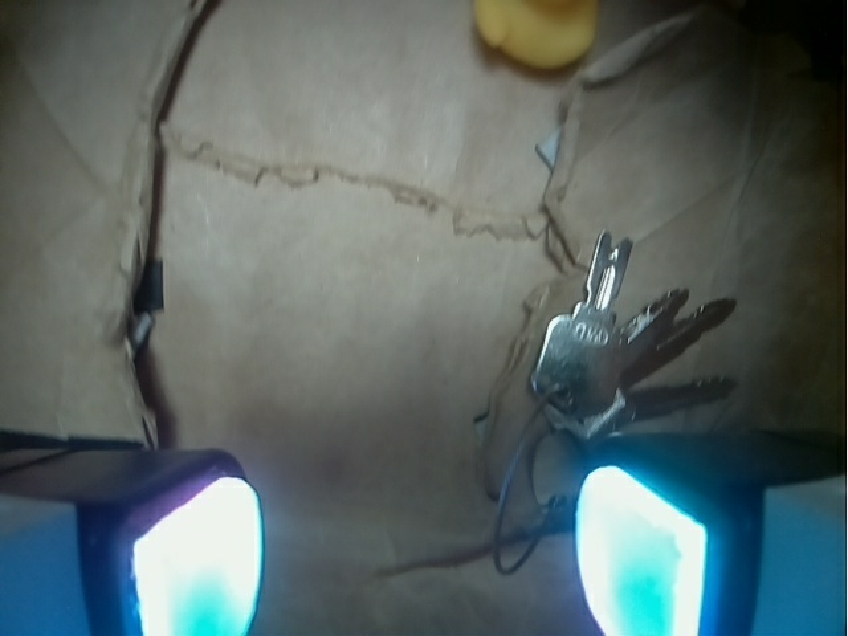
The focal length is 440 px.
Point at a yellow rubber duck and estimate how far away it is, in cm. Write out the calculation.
Position in the image: (546, 33)
Edge pixels: (481, 34), (594, 34)
Size in pixels = 594 - 481 = 113 px
Physical size ≈ 2.7 cm
Distance = focal length × physical size / size in pixels = 440 × 2.7 / 113 = 10.5 cm
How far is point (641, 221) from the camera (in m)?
0.116
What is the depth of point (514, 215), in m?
0.117
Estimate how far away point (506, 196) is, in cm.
11.7
